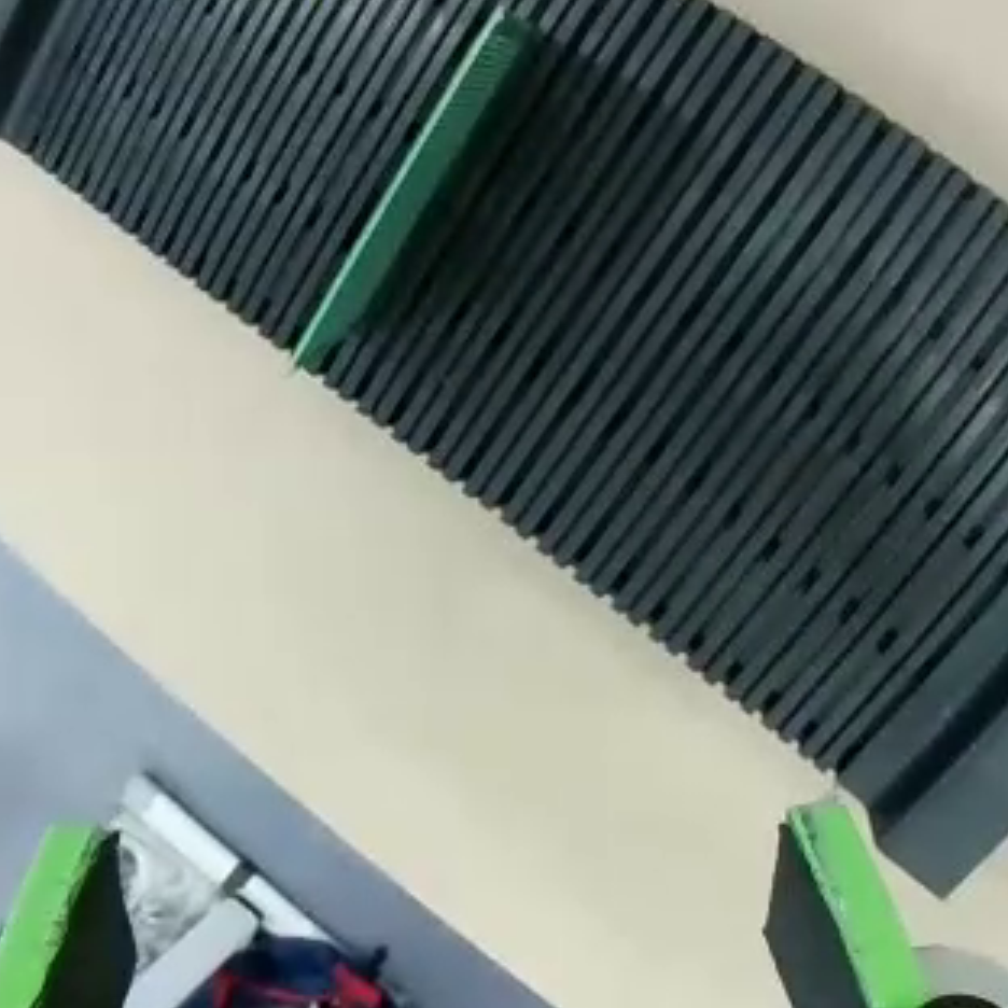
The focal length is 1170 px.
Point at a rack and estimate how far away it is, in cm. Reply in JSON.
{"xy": [718, 337], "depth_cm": 35.3}
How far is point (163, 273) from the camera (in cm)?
43.5
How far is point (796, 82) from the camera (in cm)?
32.8
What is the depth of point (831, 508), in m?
0.35
